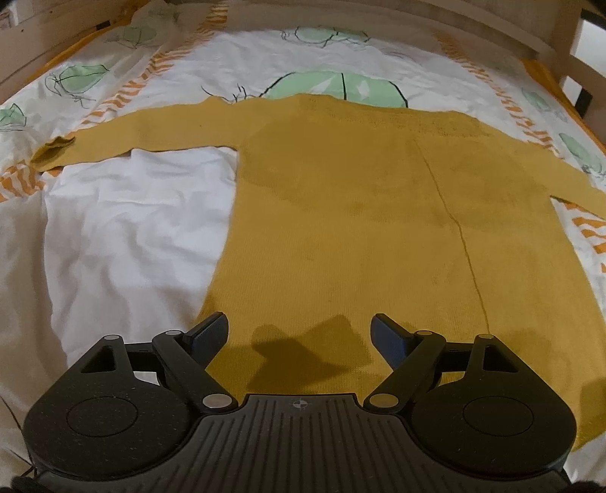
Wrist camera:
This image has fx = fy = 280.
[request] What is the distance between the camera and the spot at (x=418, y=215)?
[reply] around 21.8 cm
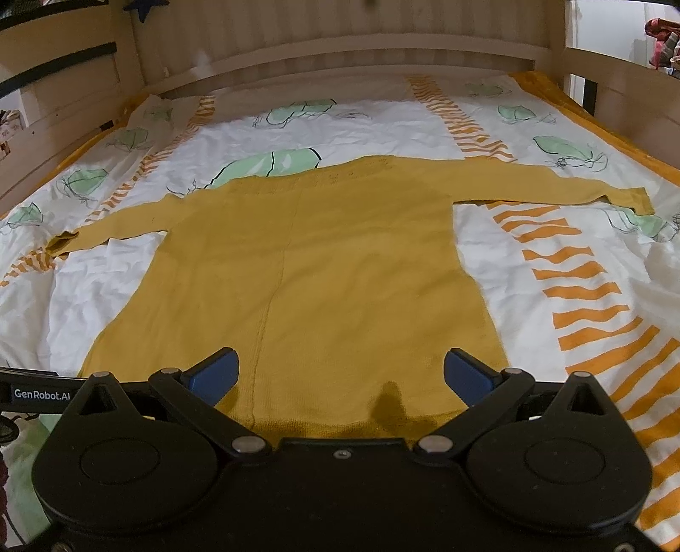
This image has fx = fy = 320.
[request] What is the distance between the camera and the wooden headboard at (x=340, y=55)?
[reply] around 99.0 cm
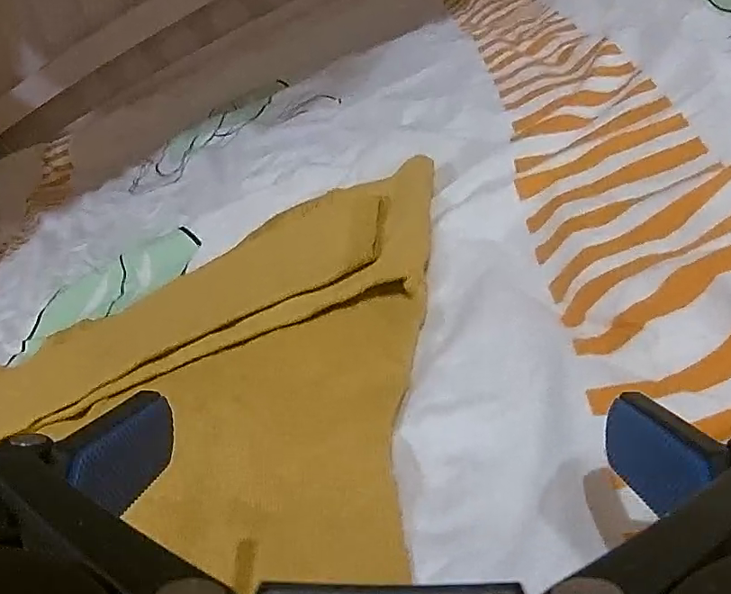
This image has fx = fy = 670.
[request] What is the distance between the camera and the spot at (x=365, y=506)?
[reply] around 20.0 cm
